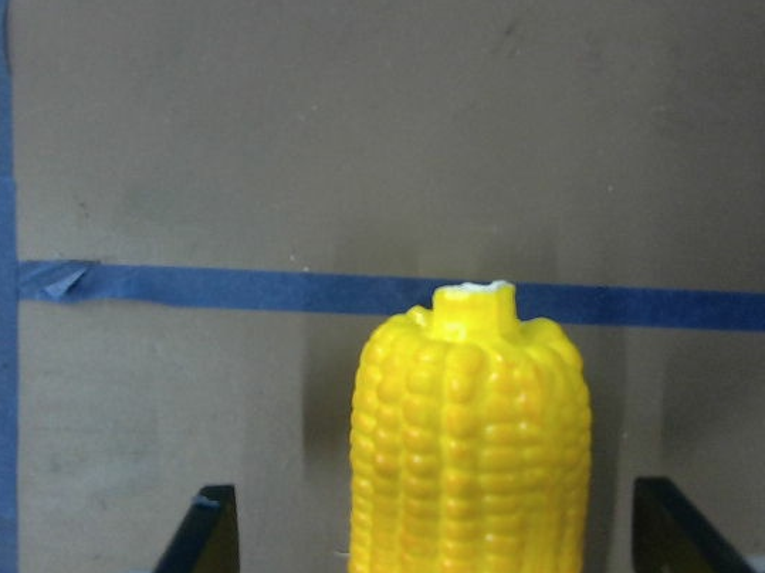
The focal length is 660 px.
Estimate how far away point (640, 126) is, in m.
0.159
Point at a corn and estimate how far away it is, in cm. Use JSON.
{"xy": [471, 414], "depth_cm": 12.1}
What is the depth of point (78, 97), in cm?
15.7
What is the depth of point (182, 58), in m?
0.157
